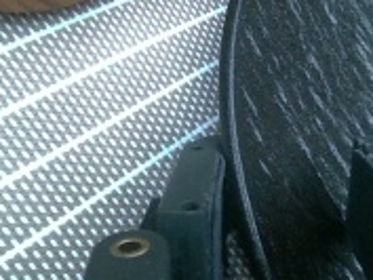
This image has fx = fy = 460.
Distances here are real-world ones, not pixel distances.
<question>Length of the straight line joining pixel (x=66, y=112) and pixel (x=72, y=164)?</question>
<answer>1.2 centimeters</answer>
<question>How far is pixel (x=66, y=112) from where the picture was taken?
A) 30.8 centimeters
B) 18.2 centimeters
C) 10.7 centimeters</question>
<answer>C) 10.7 centimeters</answer>
<question>How far away from the viewer does pixel (x=26, y=123) sit?
A) 35.0 centimeters
B) 15.5 centimeters
C) 23.3 centimeters
D) 10.3 centimeters</question>
<answer>D) 10.3 centimeters</answer>
<question>Quick one: depth of pixel (x=110, y=173)?
A) 22.1 centimeters
B) 10.5 centimeters</question>
<answer>B) 10.5 centimeters</answer>
<question>depth of pixel (x=89, y=164)
A) 18.6 centimeters
B) 10.4 centimeters
C) 59.6 centimeters
D) 33.3 centimeters</question>
<answer>B) 10.4 centimeters</answer>
<question>Distance from pixel (x=26, y=123) to pixel (x=110, y=173)?
A) 4.1 centimeters
B) 8.3 centimeters
C) 1.0 centimeters
D) 2.0 centimeters</question>
<answer>D) 2.0 centimeters</answer>
